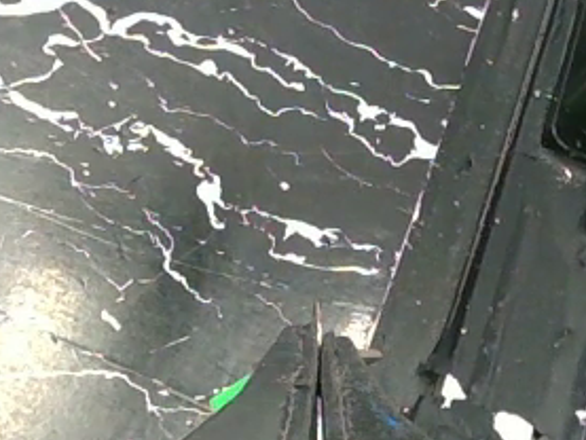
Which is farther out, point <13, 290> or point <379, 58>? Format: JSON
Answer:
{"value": "point <379, 58>"}
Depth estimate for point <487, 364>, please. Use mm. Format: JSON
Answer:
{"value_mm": 326}
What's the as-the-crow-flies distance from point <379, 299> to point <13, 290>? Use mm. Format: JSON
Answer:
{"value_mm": 135}
